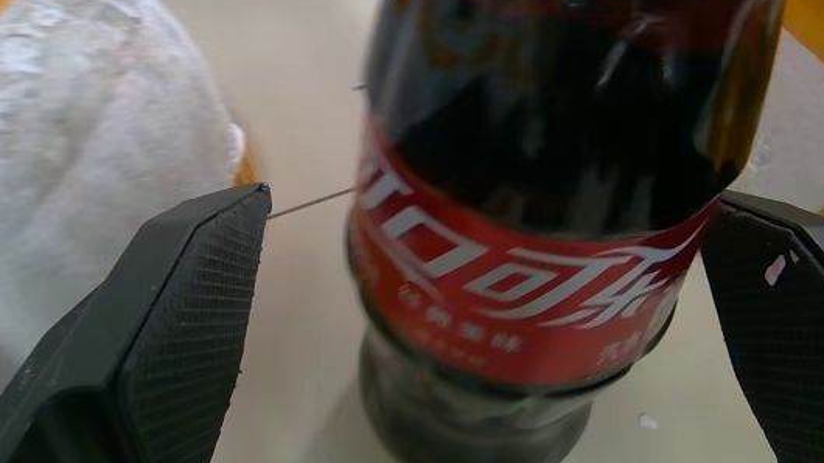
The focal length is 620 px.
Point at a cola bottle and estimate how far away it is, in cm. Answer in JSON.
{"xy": [538, 213], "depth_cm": 7.0}
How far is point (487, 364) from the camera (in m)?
0.087
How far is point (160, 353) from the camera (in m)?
0.063
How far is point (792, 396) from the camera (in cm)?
7.3
